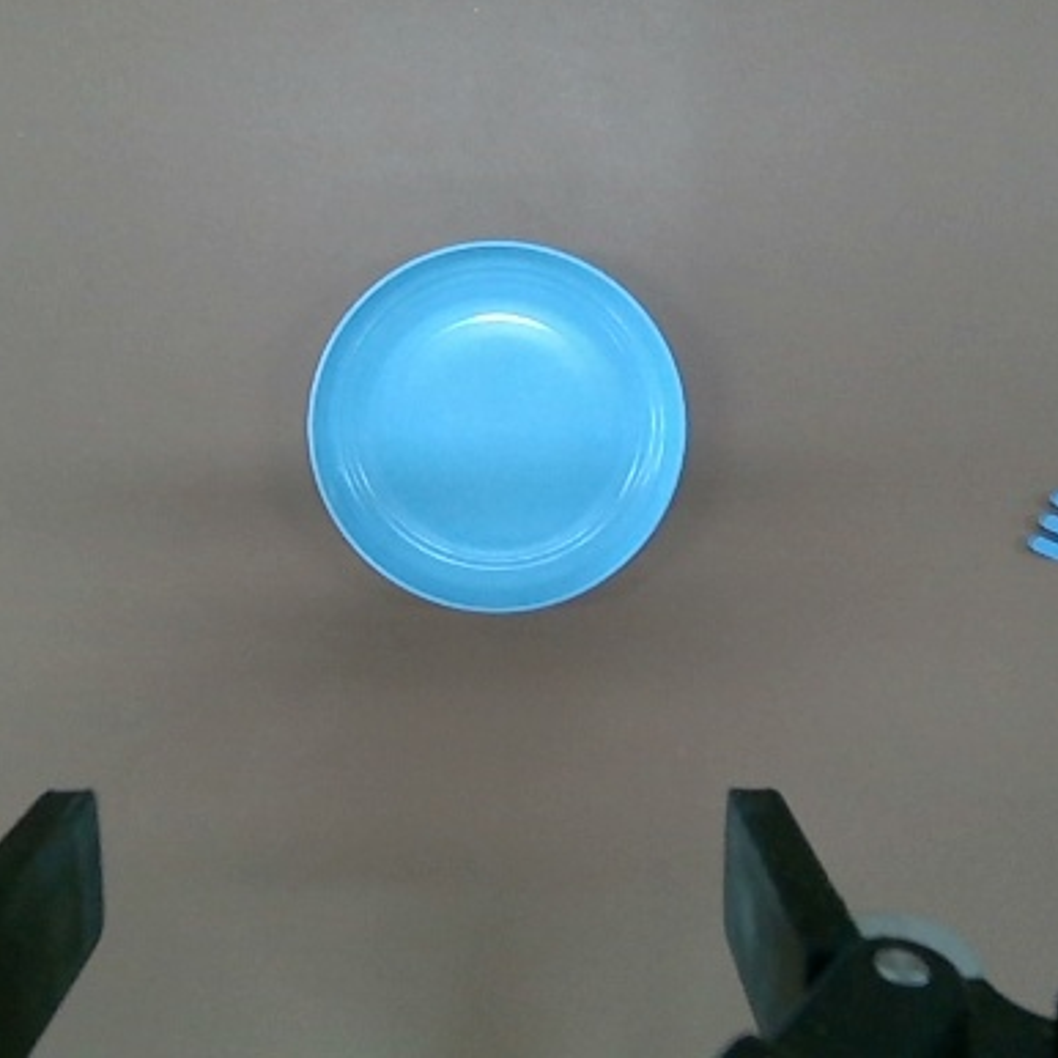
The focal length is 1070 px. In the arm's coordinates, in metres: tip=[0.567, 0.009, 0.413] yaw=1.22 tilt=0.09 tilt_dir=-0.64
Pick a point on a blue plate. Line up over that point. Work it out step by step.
Blue plate: at (494, 398)
Where the gripper would land: (483, 394)
Gap right in the image ≈ 0.006 m
Gap up in the image ≈ -0.003 m
Image right, in the arm's axes = (cos(yaw), sin(yaw)) = (cos(1.22), sin(1.22)) = (0.344, 0.939)
Image up, in the arm's axes = (-sin(yaw), cos(yaw)) = (-0.939, 0.344)
Move = gap right × image right + gap up × image up = 0.006 × (0.344, 0.939) + (-0.003) × (-0.939, 0.344) = (0.005, 0.005) m
New position = tip + move = (0.567, 0.009) + (0.005, 0.005) = (0.572, 0.014) m
Distance to move = √(0.005² + 0.005²) = 0.007 m
Lined up before moving (within 0.02 m)? 0.007 < 0.02, so yes
